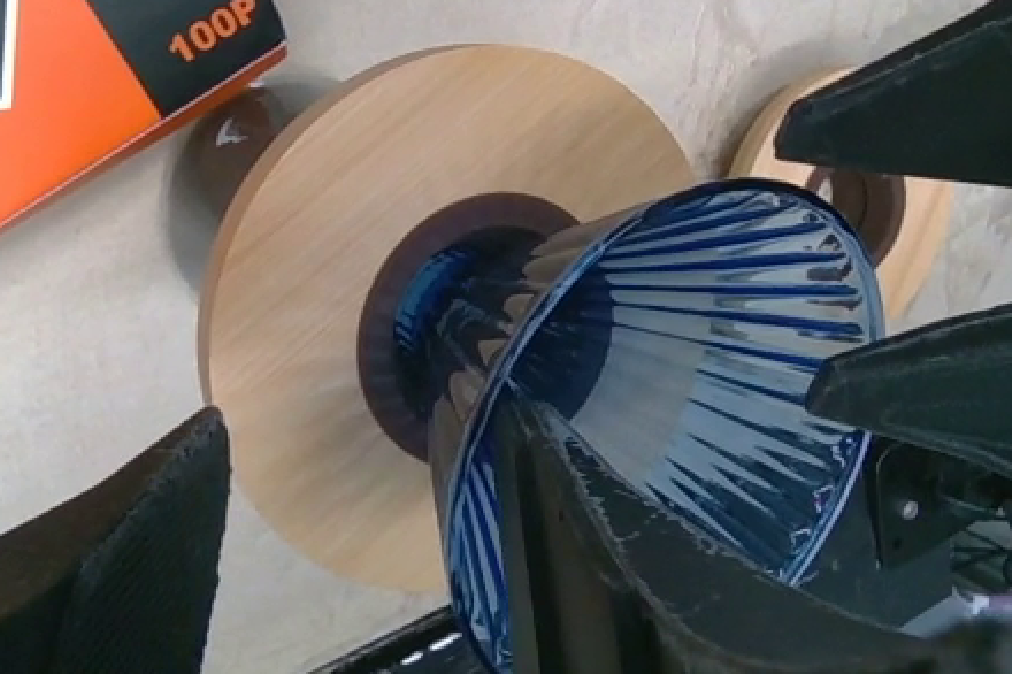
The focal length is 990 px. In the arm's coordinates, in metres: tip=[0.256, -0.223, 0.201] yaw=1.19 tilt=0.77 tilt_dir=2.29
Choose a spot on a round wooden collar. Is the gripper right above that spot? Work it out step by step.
Round wooden collar: pixel (316, 247)
Spot straight below the gripper: (288, 341)
Offset right in the picture ≈ 0.006 m
Offset up in the picture ≈ 0.018 m
Picture right, in the arm's axes = (cos(yaw), sin(yaw)) = (cos(1.19), sin(1.19)) = (0.372, 0.928)
Picture up, in the arm's axes = (-sin(yaw), cos(yaw)) = (-0.928, 0.372)
Move = offset right · picture right + offset up · picture up = 0.006 · (0.372, 0.928) + 0.018 · (-0.928, 0.372) = (-0.014, 0.012) m
New position = tip + move = (0.256, -0.223) + (-0.014, 0.012) = (0.242, -0.211) m
Distance to move = √((-0.014)² + 0.012²) = 0.018 m
Lined up (within 0.02 m)? 0.018 < 0.02, so yes
